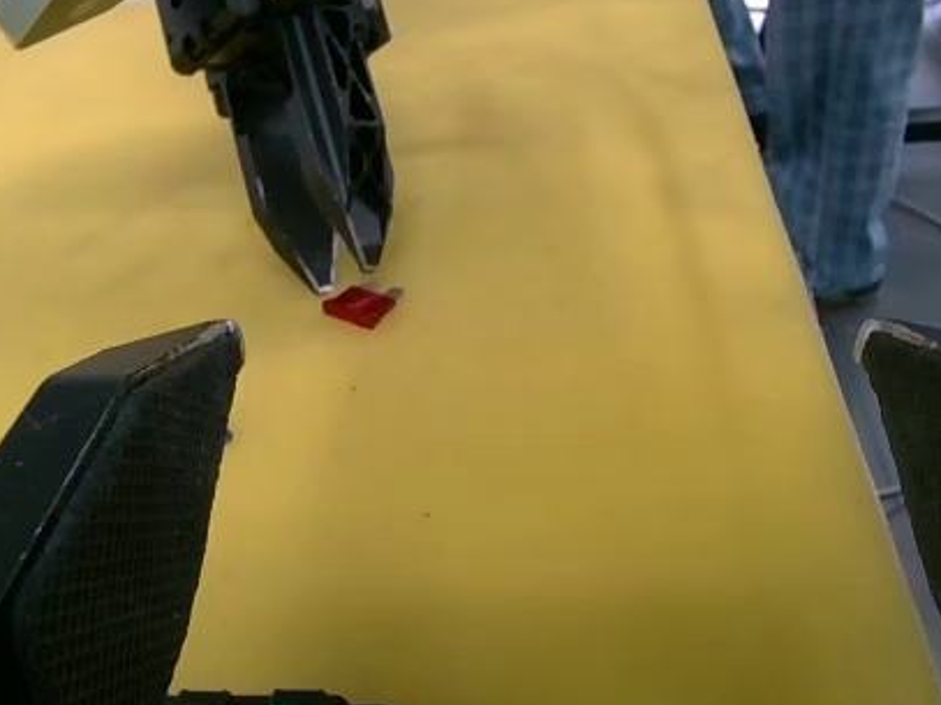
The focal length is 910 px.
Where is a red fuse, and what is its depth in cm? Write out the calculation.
Location: (361, 306)
Opposite edges: (322, 305), (389, 310)
Apparent size = sqrt((389 - 322)^2 + (310 - 305)^2) = 67 px
True size: about 2.0 cm
Distance from the camera = focal length * true size / apparent size = 910 * 2.0 / 67 = 27.2 cm
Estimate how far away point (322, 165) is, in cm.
26.2
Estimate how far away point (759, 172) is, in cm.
30.5
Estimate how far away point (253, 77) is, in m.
0.279
